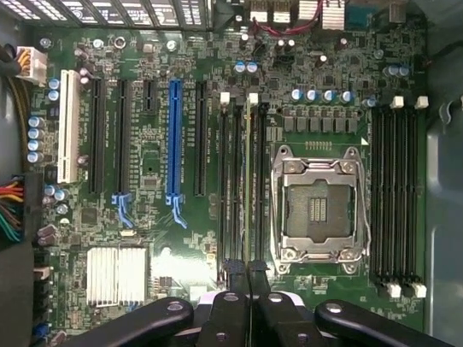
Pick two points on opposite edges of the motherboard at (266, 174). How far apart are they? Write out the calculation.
True span ≈ 30.9 cm
Opposite edges: (45, 178), (425, 172)
Apparent span = sqrt((425 - 45)^2 + (178 - 172)^2) = 380 px
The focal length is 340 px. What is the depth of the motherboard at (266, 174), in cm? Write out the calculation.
Distance from the camera = focal length * true span / apparent span = 340 * 30.9 / 380 = 27.6 cm
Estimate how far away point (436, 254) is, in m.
0.266
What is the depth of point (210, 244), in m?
0.270
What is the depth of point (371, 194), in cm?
27.5
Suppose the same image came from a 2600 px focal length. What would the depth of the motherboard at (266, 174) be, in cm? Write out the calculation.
Distance from the camera = focal length * true span / apparent span = 2600 * 30.9 / 380 = 211.4 cm
